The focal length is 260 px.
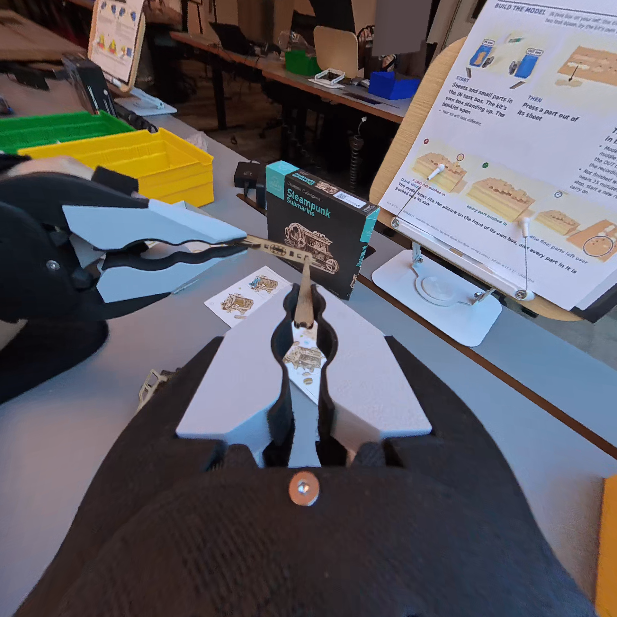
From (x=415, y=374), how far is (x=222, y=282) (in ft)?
1.438

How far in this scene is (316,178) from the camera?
0.395 metres

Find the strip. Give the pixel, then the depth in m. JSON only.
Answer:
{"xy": [283, 250], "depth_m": 0.192}

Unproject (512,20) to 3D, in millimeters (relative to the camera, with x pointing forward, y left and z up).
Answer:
(285, -225, 318)

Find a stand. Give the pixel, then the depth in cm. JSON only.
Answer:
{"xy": [445, 78], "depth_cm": 33.5}

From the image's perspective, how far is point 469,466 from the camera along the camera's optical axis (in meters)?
0.057

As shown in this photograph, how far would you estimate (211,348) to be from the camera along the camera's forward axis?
0.090 meters

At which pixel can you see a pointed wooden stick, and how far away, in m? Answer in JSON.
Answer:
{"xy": [304, 300], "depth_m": 0.136}

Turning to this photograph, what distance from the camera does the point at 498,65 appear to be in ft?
0.983

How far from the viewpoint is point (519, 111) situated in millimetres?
298

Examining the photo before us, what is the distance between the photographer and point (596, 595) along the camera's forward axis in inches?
10.01

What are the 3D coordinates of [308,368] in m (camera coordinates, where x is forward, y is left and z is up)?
(0.375, 0.000, -0.086)

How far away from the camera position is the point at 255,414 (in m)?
0.068

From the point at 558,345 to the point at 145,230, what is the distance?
63.7 centimetres

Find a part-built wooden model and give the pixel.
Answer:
[153, 384]

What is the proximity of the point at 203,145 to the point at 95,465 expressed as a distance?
85.7 centimetres

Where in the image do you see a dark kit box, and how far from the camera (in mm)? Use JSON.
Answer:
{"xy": [320, 230], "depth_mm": 410}

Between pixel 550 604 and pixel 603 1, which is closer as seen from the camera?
pixel 550 604

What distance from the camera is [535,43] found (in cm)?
27.8

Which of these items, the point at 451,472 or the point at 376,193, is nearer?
the point at 451,472

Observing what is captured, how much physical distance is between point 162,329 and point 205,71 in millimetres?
5970

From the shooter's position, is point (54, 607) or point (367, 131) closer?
point (54, 607)
